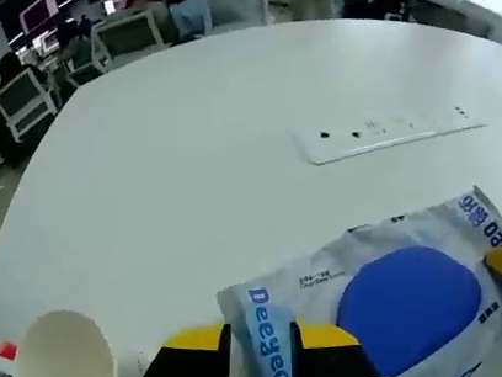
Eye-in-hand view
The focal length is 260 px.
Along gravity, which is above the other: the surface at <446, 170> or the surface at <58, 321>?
surface at <58, 321>

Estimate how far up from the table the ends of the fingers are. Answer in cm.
3.7

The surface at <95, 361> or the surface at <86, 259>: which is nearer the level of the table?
surface at <86, 259>

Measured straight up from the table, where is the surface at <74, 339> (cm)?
7.6

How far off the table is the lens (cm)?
16.5

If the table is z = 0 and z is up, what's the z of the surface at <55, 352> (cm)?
7.3

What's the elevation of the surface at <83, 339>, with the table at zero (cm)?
7.7

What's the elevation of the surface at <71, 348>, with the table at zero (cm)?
7.4

